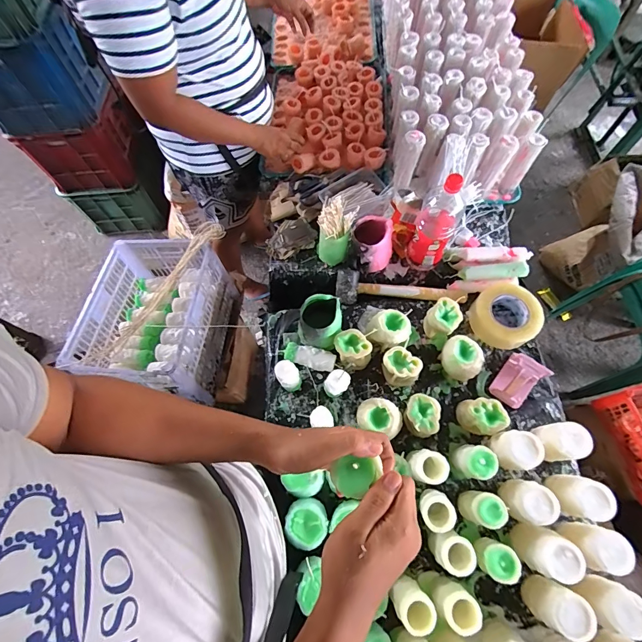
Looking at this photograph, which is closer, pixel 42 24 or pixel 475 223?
pixel 475 223

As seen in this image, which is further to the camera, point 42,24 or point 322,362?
point 42,24

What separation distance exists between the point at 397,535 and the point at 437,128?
81.4cm

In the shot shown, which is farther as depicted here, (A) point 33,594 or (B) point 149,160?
(B) point 149,160

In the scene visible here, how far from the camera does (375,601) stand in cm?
31.8

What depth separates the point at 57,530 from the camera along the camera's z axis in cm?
22.9

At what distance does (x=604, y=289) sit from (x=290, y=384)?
1168mm

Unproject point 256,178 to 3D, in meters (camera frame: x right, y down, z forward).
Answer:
(-0.181, -0.403, 1.022)

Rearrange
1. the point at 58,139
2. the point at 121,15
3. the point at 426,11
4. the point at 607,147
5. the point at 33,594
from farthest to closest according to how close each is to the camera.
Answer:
1. the point at 607,147
2. the point at 58,139
3. the point at 426,11
4. the point at 121,15
5. the point at 33,594

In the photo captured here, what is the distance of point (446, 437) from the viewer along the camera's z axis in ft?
2.332

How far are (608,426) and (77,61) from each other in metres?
1.956

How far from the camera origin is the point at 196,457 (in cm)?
40.2

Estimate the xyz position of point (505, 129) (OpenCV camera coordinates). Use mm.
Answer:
(420, -436, 822)

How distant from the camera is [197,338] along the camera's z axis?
0.918 m

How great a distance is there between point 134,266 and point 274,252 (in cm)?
47.4

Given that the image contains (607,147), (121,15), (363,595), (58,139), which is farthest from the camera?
(607,147)

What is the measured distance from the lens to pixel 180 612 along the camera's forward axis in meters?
0.291

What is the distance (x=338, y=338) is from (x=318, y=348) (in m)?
0.063

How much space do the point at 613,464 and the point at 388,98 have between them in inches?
50.45

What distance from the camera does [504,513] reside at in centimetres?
56.3

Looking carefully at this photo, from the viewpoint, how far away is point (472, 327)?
0.777 m

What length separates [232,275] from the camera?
1.135 meters

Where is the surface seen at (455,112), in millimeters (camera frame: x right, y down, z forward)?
(308, -478, 829)
